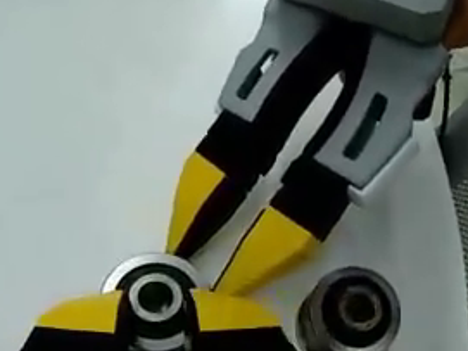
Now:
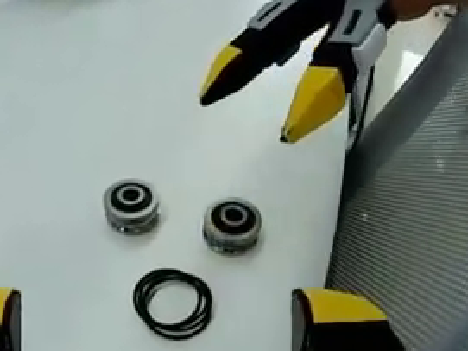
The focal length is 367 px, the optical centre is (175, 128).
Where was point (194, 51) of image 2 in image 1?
[191, 2]
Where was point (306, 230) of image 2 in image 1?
[430, 288]
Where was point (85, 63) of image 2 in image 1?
[40, 28]
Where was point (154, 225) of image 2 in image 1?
hidden
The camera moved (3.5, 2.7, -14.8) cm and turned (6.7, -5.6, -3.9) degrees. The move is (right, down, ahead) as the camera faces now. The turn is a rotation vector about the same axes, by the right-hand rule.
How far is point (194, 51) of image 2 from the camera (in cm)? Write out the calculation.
Match in image 1: (191, 2)
Lens distortion: too large to triangulate
Depth by eye ~ 53.6 cm
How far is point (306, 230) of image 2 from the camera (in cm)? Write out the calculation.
Match in image 1: (430, 288)
Lens distortion: too large to triangulate
Depth by eye ~ 26.4 cm
